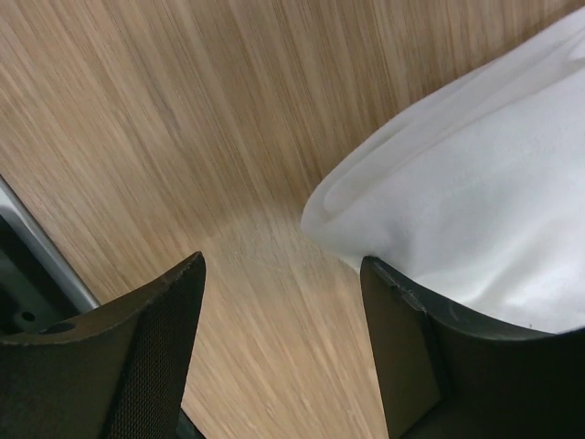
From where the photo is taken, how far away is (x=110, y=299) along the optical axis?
0.178 meters

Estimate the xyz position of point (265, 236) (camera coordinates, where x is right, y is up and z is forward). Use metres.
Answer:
(-0.012, -0.007, 0.159)

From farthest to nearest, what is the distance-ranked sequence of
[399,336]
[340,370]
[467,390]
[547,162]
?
[340,370] → [547,162] → [399,336] → [467,390]

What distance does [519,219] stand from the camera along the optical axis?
0.457 feet

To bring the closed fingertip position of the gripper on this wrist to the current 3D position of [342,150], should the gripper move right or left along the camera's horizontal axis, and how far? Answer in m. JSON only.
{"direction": "right", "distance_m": 0.022}

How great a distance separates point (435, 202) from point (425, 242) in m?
0.017

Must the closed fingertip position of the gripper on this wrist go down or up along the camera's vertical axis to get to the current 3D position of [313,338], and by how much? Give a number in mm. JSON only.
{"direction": "down", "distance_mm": 43}

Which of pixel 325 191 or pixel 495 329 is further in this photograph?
pixel 325 191

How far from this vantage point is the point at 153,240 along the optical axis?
0.161 metres

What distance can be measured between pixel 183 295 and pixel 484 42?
0.133 metres

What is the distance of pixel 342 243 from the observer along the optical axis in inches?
5.81

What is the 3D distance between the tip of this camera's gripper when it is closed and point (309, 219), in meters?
0.022

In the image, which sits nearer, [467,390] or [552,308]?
[467,390]

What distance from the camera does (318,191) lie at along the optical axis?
0.479 ft

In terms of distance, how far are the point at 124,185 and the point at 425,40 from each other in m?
0.127

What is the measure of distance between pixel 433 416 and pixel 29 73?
0.550 ft

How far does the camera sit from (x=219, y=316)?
181 millimetres

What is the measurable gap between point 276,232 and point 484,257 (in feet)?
0.287

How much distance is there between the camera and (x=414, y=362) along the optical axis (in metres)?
0.089

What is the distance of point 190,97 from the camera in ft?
0.433

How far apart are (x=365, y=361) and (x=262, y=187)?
11.2 centimetres

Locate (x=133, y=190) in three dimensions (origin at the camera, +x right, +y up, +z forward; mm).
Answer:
(-67, 13, 150)

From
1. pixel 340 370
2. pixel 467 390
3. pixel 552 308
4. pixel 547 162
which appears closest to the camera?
pixel 467 390

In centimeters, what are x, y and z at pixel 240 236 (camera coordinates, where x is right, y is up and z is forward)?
(-2.3, -0.7, 15.9)

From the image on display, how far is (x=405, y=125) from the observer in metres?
0.132

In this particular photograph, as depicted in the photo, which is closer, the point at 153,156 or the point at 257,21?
the point at 257,21

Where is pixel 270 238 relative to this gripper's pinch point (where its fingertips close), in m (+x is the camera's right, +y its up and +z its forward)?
(-0.007, 0.011, 0.009)
